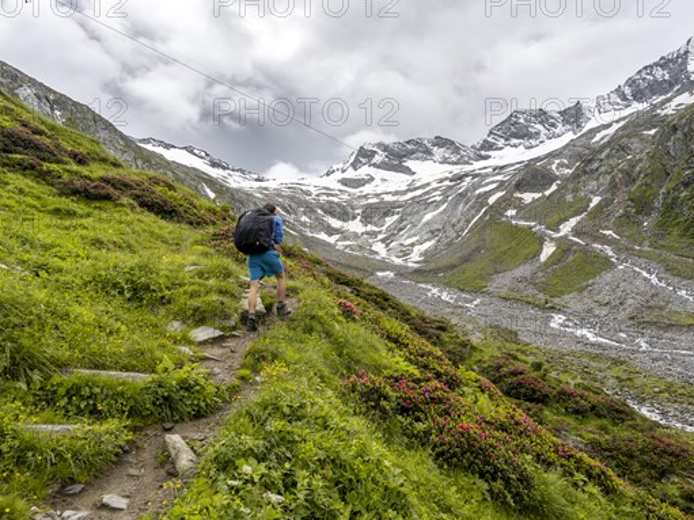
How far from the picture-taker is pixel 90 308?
8509 millimetres

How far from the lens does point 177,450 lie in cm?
552

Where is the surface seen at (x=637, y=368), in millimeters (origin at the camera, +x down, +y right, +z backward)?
(11213, 29953, -42712)

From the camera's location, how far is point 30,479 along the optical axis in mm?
4520

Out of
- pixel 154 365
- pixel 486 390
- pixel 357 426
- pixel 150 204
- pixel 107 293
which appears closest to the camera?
pixel 357 426

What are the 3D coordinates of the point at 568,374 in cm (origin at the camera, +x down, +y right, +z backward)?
(1025, 1986, -3719)

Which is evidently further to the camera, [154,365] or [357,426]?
[154,365]

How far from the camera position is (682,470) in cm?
1629

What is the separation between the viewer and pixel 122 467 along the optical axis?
5.30m

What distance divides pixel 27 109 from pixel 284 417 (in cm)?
4347

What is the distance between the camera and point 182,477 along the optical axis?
502cm

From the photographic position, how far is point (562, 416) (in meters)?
19.0

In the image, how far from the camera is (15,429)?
489 cm

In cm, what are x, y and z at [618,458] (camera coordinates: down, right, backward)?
(759, 1038, -1586)

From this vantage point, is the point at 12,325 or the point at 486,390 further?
the point at 486,390

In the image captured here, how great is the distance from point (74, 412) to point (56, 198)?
14.7 meters

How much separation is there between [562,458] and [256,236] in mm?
9623

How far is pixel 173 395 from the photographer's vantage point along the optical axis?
21.6ft

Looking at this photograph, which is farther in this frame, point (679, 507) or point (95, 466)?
point (679, 507)

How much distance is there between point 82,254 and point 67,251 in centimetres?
35

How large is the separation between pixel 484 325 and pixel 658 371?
26931 mm

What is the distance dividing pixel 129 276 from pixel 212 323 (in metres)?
2.65

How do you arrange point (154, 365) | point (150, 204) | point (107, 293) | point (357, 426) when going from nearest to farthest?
point (357, 426) → point (154, 365) → point (107, 293) → point (150, 204)
